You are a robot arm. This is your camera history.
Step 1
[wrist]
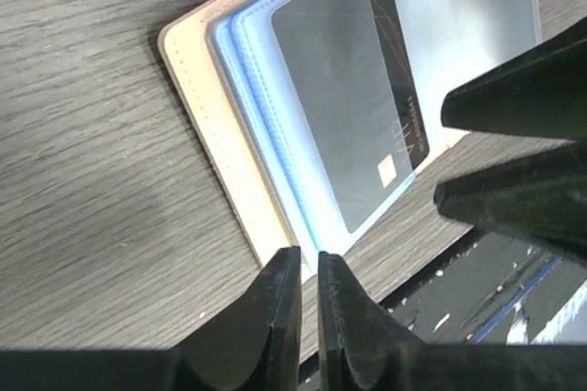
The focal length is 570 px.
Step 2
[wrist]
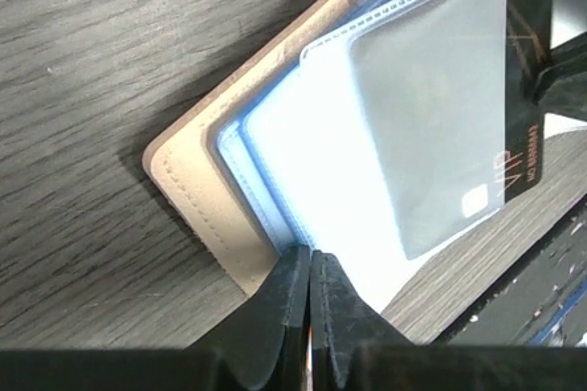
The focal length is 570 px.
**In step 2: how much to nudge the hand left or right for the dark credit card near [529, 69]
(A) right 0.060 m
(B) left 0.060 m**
(A) right 0.060 m

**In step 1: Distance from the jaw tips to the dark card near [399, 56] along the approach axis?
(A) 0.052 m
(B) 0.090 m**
(B) 0.090 m

